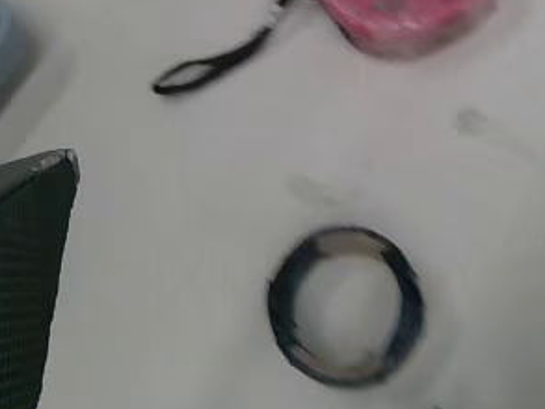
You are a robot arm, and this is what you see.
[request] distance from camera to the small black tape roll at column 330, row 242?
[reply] About 0.213 metres.
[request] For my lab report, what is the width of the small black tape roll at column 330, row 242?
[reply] About 0.043 metres.
